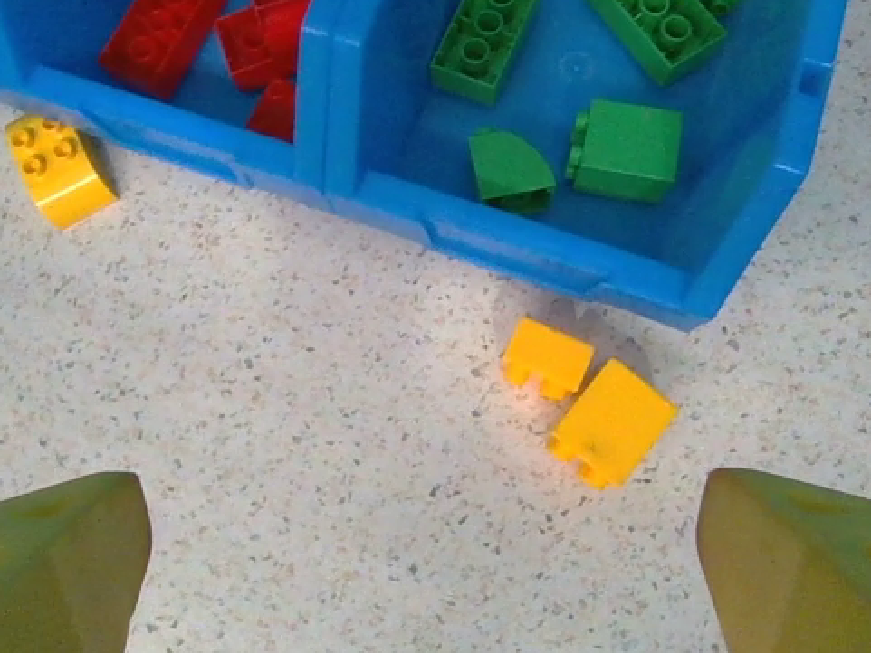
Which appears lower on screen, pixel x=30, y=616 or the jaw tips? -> pixel x=30, y=616
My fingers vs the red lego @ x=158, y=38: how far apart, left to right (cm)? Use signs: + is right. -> -12.5
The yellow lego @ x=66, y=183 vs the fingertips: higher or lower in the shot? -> higher
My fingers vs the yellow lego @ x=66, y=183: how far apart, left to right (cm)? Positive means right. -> -16.3
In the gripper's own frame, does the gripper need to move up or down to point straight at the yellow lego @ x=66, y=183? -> down
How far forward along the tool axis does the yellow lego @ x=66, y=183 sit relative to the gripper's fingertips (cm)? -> 23.8
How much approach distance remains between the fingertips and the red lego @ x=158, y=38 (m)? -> 0.279
